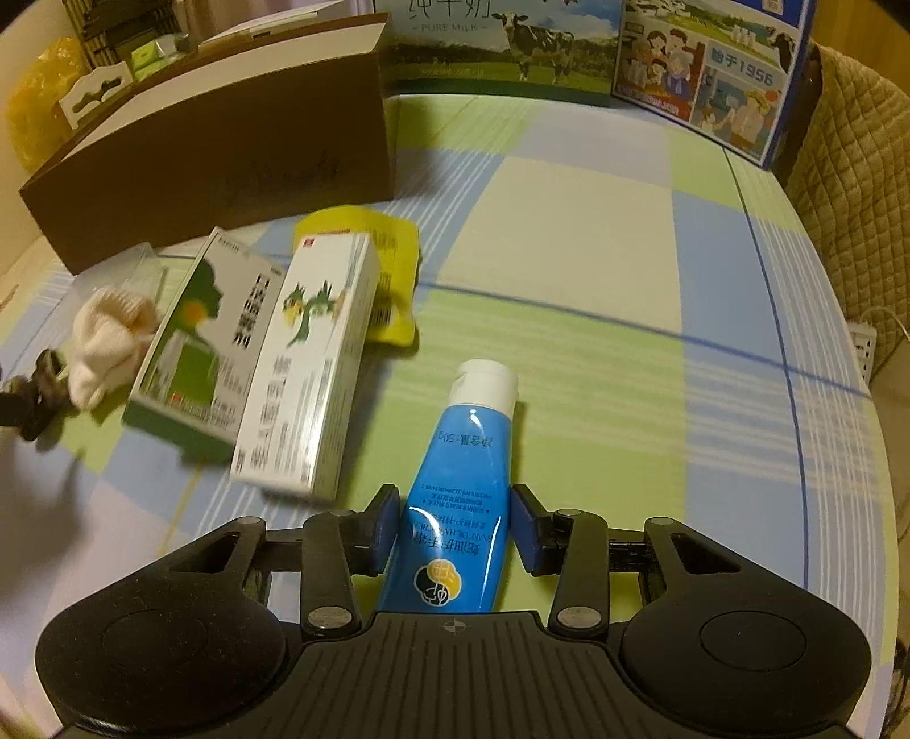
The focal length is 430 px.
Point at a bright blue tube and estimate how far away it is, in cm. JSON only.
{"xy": [450, 547], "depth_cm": 12.5}
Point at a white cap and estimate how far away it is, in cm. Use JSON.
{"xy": [488, 383], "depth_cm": 15.2}
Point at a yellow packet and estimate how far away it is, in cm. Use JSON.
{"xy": [393, 235], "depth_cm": 25.3}
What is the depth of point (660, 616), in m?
0.054
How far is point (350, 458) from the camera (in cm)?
18.5
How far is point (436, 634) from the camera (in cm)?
5.5
